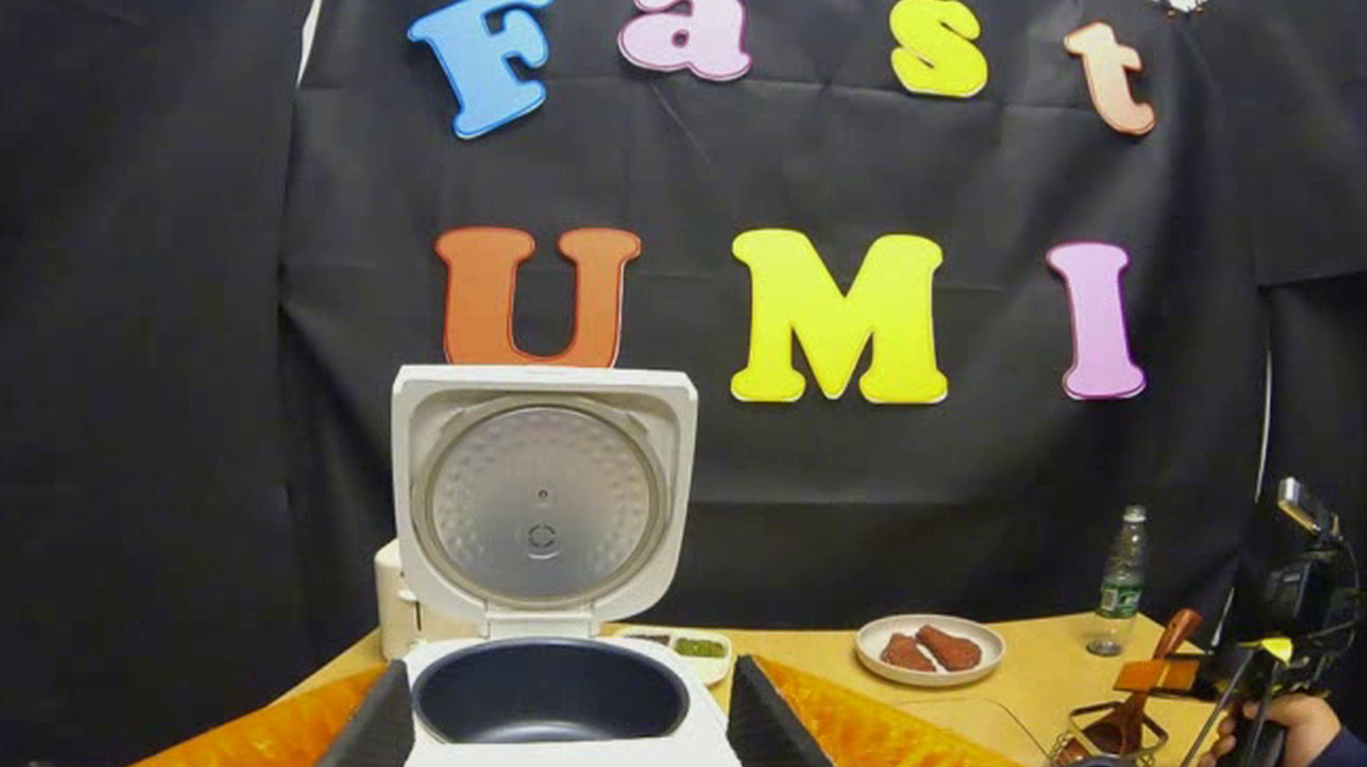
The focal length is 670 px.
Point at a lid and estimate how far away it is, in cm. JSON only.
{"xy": [535, 449], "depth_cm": 48.3}
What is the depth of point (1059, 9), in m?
0.880
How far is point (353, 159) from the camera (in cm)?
102.9
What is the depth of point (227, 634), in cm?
84.8
